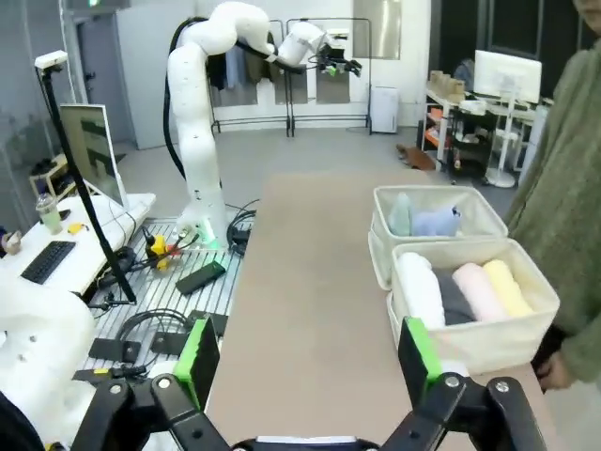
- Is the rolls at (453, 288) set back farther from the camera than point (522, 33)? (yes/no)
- no
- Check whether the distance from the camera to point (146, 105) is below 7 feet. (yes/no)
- no
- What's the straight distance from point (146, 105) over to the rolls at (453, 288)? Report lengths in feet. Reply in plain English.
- Looks like 13.9 feet.
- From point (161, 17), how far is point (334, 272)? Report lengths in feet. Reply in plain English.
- My estimate is 12.8 feet.
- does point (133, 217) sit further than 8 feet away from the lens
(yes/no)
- no
